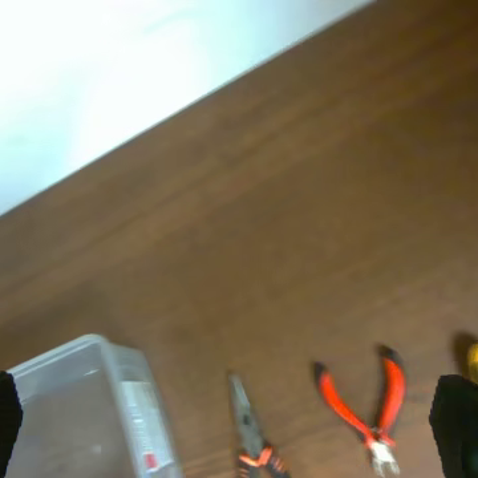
To point right at the red-handled pliers at (377, 440), I need to shift 13.8cm right and 25.7cm down.
Depth-wise, along the approach, the red-handled pliers at (377, 440) lies in front of the fingers by 20.6cm.
